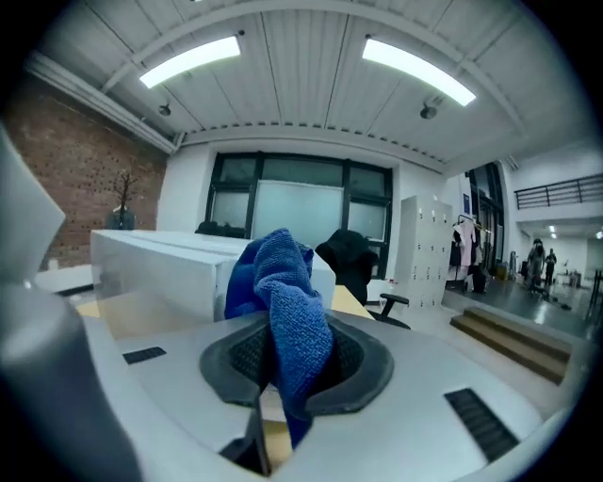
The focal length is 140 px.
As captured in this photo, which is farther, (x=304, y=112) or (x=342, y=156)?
(x=342, y=156)

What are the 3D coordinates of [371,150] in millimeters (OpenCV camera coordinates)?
(1274, -1548, 2098)

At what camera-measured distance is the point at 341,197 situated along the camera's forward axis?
2.562 m

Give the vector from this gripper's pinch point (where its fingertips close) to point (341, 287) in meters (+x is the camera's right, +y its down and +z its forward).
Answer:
(0.277, 0.258, 0.749)

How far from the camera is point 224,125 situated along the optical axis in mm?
2017

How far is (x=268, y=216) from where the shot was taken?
259.5 cm

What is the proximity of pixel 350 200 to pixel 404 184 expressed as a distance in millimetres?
1084

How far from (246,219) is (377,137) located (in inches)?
109.61

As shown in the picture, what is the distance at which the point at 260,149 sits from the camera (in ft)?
7.899

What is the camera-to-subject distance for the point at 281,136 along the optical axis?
2.105 metres

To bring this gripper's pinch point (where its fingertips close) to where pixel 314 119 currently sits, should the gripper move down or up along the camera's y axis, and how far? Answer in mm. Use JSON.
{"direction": "up", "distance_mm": 1951}

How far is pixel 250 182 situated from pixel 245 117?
3.799 feet

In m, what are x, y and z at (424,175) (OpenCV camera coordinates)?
(2.470, -1.241, 2.125)

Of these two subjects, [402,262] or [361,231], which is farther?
[361,231]

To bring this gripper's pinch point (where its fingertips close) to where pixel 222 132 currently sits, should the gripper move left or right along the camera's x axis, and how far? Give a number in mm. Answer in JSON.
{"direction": "left", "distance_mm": 1400}

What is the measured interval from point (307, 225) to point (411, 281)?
197.2cm

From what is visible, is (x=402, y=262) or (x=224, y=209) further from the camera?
(x=224, y=209)

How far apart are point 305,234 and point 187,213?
226.9 centimetres

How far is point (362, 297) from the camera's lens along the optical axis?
1107 millimetres

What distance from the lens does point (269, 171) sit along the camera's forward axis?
262.9 cm

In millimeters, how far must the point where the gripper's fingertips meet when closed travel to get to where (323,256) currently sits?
875

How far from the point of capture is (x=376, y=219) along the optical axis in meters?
2.533

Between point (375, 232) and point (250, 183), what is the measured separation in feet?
8.426

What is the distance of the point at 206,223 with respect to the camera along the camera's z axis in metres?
2.084

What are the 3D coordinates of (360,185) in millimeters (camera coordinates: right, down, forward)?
(1201, -1029, 2560)
